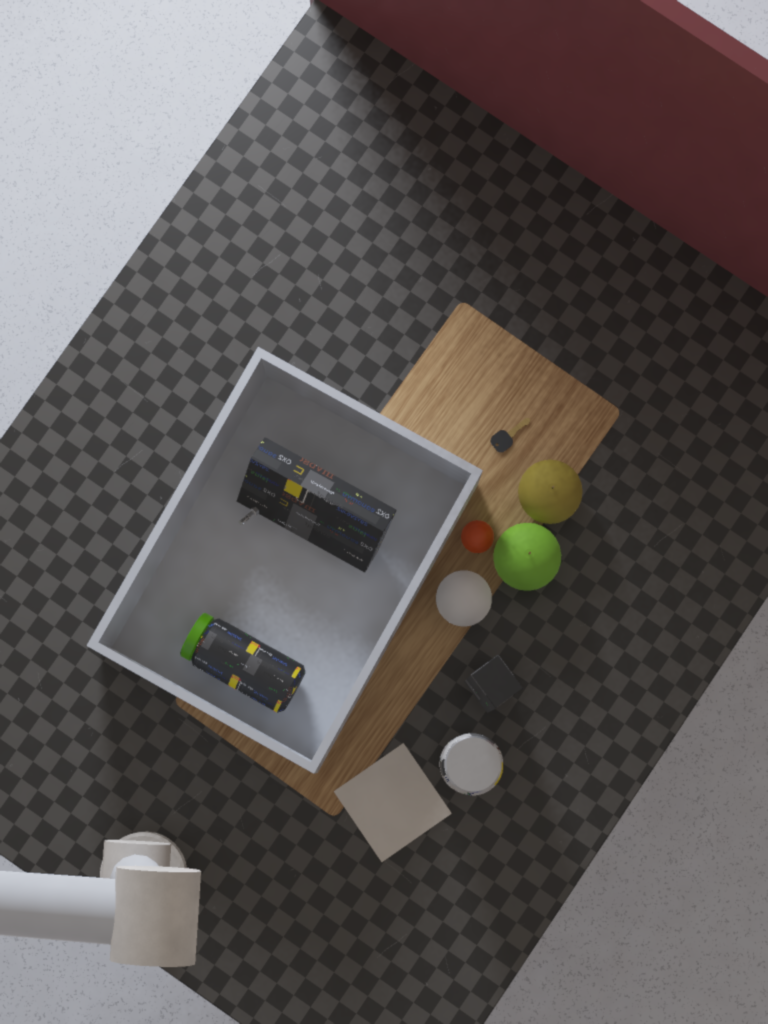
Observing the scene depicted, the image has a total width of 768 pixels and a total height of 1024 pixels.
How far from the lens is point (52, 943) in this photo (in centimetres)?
324.8

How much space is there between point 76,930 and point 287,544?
741 mm

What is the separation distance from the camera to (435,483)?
8.236ft

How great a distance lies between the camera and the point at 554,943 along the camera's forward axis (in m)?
3.247

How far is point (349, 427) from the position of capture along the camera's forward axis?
2.519 m

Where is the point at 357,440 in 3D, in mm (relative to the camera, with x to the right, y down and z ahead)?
(-32, -87, 2517)

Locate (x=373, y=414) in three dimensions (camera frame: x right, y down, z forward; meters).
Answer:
(-0.012, -0.114, 2.402)

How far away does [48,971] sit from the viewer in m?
3.243

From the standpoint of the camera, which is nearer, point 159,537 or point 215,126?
point 159,537

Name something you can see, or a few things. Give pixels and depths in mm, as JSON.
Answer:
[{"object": "jar", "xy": [471, 764], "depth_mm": 2353}]

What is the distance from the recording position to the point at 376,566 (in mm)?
2498

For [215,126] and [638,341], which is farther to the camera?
[215,126]

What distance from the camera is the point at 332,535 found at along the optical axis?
2.453 meters

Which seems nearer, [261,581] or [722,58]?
[722,58]

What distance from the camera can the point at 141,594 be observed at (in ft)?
8.168

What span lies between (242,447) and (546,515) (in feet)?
1.249

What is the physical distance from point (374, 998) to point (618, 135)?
1.048 metres

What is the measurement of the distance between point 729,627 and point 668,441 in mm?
238
